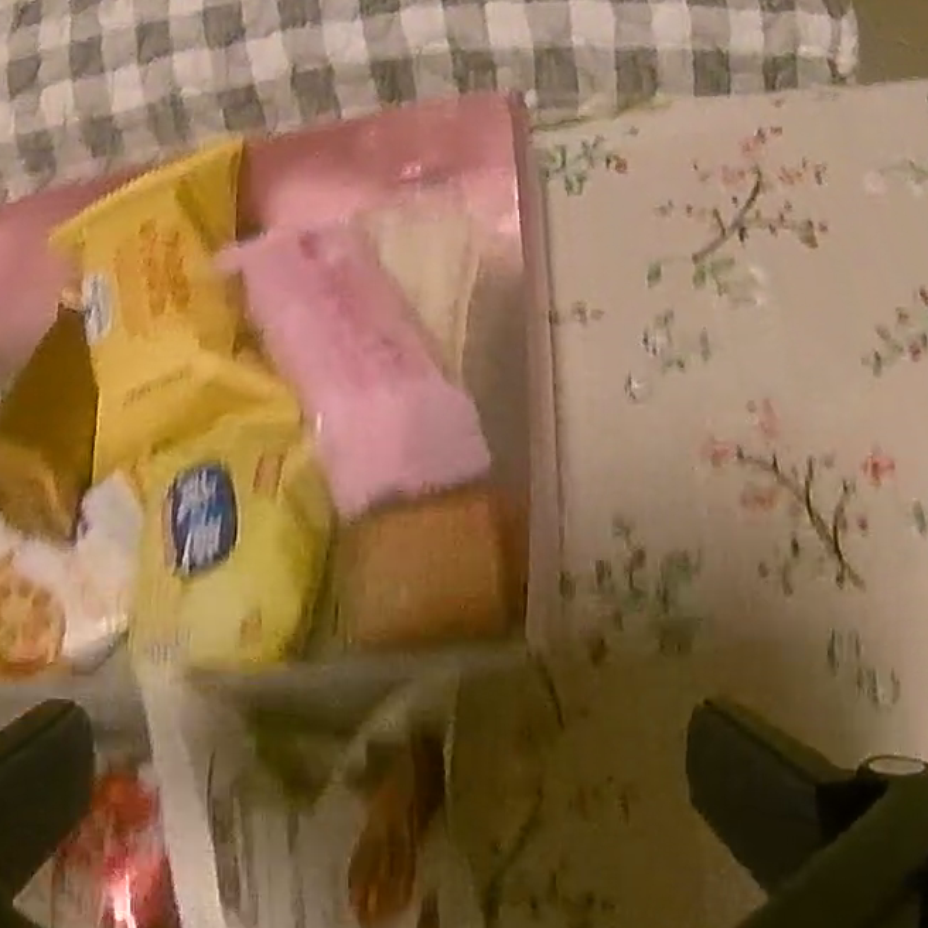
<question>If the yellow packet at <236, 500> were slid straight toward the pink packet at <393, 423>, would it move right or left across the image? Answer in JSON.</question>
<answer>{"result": "right"}</answer>
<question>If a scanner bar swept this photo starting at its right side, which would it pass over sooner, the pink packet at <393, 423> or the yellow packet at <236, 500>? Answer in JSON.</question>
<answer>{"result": "the pink packet"}</answer>
